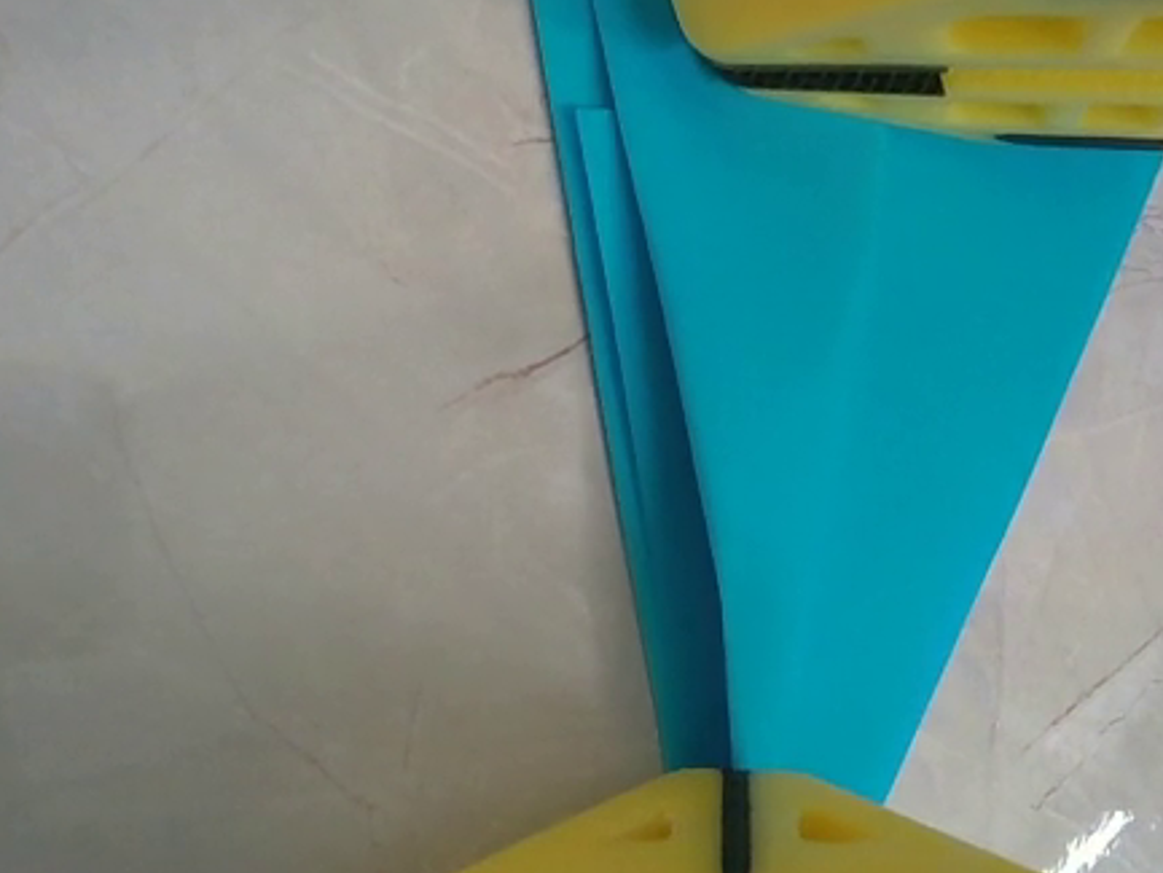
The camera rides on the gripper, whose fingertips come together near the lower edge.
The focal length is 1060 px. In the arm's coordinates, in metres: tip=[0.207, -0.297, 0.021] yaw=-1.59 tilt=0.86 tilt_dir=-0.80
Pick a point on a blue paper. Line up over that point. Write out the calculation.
Blue paper: pixel (885, 294)
Going straight down, the gripper lands at: (696, 819)
Offset right in the image ≈ 0.020 m
Offset up in the image ≈ 0.051 m
Image right, in the arm's axes = (cos(yaw), sin(yaw)) = (cos(-1.59), sin(-1.59)) = (-0.019, -1.000)
Image up, in the arm's axes = (-sin(yaw), cos(yaw)) = (1.000, -0.019)
Move = offset right · image right + offset up · image up = 0.020 · (-0.019, -1.000) + 0.051 · (1.000, -0.019) = (0.051, -0.021) m
Target = tip + move = (0.207, -0.297) + (0.051, -0.021) = (0.258, -0.318) m
Distance to move = √(0.051² + (-0.021)²) = 0.055 m
Lined up already (within 0.02 m)? 0.055 ≥ 0.02, so no
